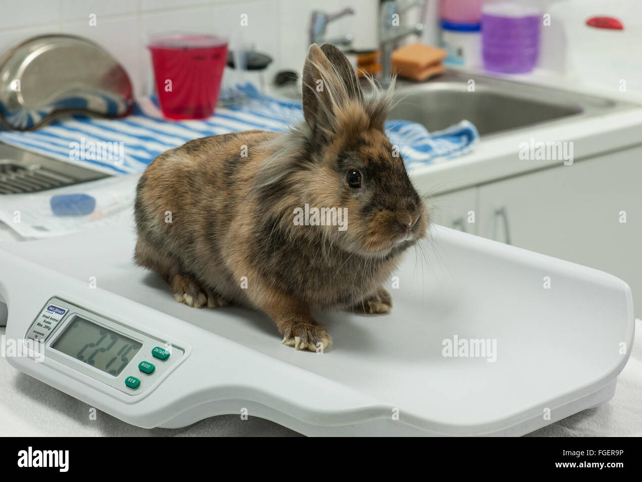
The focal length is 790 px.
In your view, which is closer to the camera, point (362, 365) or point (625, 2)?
point (362, 365)

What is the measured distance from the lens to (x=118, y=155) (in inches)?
64.0

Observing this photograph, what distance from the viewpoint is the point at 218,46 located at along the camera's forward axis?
1874mm

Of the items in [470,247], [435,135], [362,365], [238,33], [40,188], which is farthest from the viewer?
[238,33]

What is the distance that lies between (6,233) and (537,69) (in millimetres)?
1661

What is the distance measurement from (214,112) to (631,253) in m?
1.10

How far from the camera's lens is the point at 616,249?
196cm

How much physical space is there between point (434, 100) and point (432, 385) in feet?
5.22

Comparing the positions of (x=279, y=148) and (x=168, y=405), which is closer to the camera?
(x=168, y=405)

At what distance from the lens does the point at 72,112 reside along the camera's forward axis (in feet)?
6.06

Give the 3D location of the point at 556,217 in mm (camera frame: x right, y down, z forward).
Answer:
(541, -55, 1827)

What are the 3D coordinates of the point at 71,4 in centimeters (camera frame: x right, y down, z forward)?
(-57, -54, 182)

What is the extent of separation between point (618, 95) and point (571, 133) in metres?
0.39

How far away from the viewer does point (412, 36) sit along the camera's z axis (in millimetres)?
2434

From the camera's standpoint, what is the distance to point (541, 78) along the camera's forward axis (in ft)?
7.45

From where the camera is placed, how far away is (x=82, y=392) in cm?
79

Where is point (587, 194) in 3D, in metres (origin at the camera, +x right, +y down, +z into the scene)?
(0.62, -0.11, 1.85)

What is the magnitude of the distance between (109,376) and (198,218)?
0.24 m

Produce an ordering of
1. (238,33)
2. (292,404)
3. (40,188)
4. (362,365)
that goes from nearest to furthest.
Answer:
(292,404) → (362,365) → (40,188) → (238,33)

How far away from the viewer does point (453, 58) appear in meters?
2.43

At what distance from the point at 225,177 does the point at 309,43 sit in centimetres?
138

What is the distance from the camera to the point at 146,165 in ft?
5.16

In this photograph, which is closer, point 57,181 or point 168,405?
point 168,405
